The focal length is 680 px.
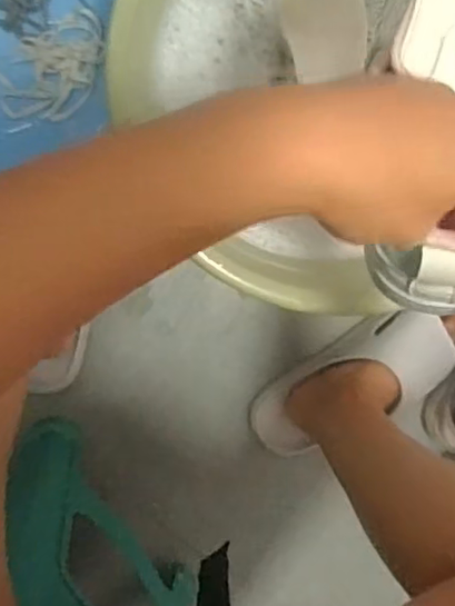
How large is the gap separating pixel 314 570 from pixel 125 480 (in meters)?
0.241

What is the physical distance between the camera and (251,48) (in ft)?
2.025

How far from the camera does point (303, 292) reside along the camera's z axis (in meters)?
0.614

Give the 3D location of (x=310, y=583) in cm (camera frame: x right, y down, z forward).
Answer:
(9.4, 32.0, 81.6)

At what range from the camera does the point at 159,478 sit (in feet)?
2.614

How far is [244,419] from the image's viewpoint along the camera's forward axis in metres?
0.792

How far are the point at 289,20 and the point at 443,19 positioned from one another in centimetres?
35.9

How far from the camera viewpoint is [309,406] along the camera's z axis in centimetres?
72.2

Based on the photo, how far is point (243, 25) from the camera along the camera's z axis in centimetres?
61.2

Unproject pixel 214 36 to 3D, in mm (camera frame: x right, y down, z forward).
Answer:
(-12, -248, 610)

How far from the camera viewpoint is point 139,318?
29.05 inches

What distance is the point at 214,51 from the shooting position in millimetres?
614

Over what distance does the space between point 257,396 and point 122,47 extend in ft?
1.355

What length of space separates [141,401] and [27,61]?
1.272 feet

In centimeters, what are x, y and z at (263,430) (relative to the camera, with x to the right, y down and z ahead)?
(3.7, 13.8, 75.4)

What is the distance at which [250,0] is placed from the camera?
0.608m

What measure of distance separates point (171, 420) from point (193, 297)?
0.148 meters

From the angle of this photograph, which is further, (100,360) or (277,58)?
(100,360)

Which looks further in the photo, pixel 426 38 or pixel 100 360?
pixel 100 360

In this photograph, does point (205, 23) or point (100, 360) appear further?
point (100, 360)

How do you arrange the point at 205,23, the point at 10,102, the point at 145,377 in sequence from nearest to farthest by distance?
1. the point at 205,23
2. the point at 10,102
3. the point at 145,377

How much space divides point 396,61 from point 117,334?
1.677 feet

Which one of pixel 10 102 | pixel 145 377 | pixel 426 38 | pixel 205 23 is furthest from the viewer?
pixel 145 377
